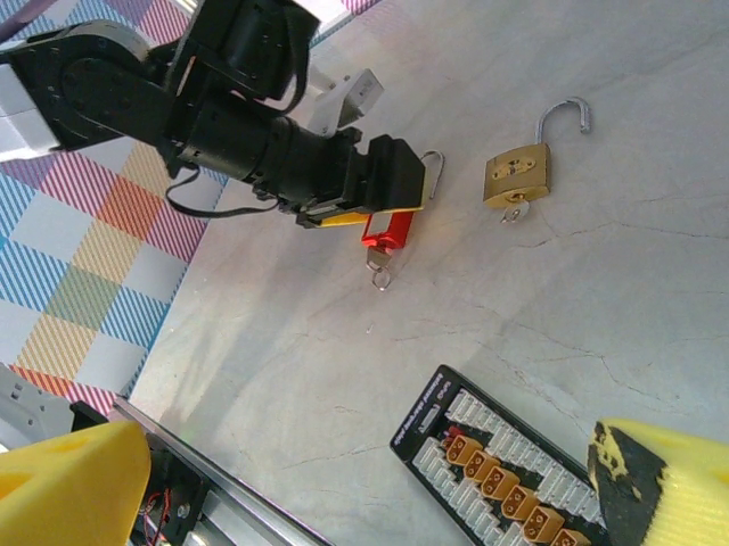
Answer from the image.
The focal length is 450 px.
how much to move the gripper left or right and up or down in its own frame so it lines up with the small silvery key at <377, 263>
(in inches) Right 0.5in, down 3.8in.
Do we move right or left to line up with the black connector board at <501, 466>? Right.
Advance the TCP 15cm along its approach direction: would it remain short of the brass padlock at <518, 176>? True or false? True.
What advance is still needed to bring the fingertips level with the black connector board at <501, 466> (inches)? About 4.0in.
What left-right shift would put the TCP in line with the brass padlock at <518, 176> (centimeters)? Right 11.3cm.
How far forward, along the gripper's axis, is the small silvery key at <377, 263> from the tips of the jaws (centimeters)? About 30.1cm.
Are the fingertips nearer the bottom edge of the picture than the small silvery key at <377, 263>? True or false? True.
